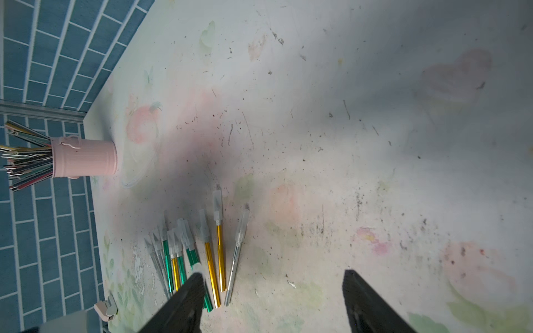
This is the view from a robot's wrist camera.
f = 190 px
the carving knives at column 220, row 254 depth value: 279 millimetres
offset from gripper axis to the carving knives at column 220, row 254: 73 millimetres to the left, then 138 millimetres down
